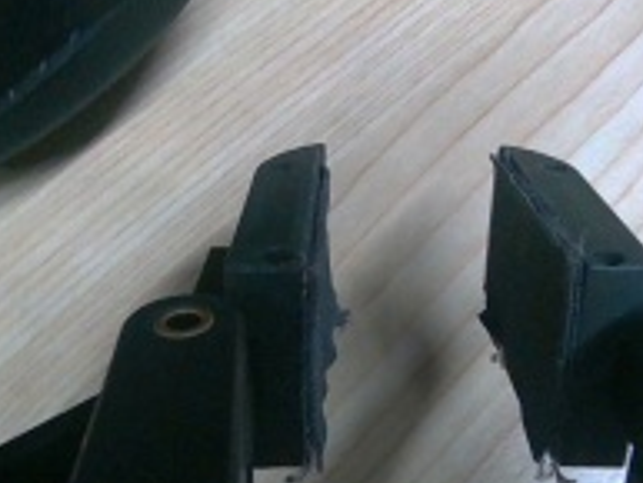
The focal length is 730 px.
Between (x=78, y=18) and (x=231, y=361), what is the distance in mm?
68

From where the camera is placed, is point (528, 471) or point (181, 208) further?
point (181, 208)

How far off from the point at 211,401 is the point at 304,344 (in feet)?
0.051

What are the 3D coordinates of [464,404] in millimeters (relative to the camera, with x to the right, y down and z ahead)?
(23, 26, 119)

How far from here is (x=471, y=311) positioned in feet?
0.409

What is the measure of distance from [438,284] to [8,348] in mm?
75

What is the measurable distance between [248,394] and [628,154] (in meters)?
0.096

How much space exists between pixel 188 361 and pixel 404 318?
64 millimetres

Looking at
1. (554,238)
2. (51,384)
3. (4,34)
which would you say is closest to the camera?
(554,238)

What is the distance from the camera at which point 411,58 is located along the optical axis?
0.472 feet

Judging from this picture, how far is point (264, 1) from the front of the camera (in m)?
0.152

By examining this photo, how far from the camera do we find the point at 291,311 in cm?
7.4

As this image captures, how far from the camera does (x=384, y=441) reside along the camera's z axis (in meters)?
0.118

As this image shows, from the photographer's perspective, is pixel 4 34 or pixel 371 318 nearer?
pixel 4 34

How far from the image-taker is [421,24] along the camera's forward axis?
0.147m

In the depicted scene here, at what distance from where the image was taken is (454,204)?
13.2cm

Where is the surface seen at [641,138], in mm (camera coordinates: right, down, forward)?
(61, -20, 134)

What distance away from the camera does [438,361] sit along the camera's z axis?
0.122 metres

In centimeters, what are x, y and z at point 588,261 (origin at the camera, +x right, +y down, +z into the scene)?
(2.7, 0.2, 7.2)

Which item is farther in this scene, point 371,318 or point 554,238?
point 371,318

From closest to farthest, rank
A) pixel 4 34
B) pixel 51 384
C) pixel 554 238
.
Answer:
pixel 554 238, pixel 4 34, pixel 51 384

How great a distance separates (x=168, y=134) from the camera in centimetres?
14.1

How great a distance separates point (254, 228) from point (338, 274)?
0.164ft
